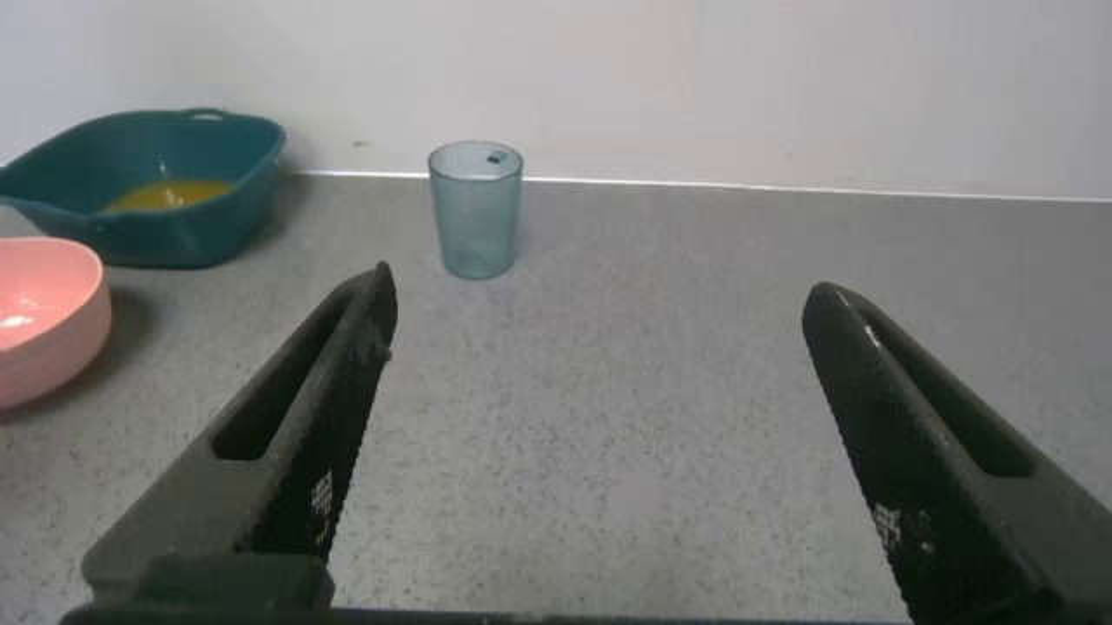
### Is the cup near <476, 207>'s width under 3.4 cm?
no

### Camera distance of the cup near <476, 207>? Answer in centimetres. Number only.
48.9

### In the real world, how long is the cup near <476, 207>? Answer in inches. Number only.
5.1

